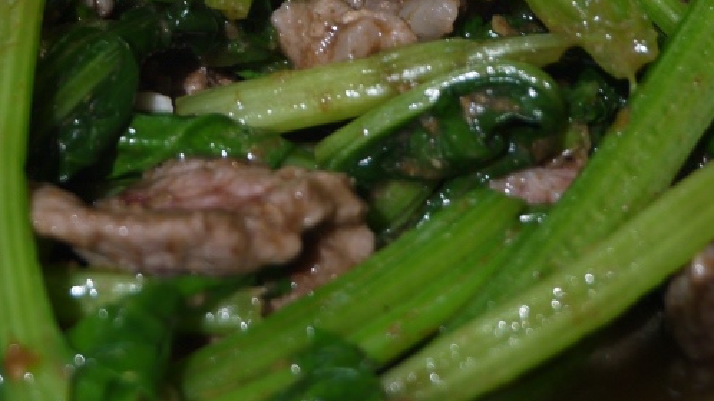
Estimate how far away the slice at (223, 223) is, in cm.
20.9
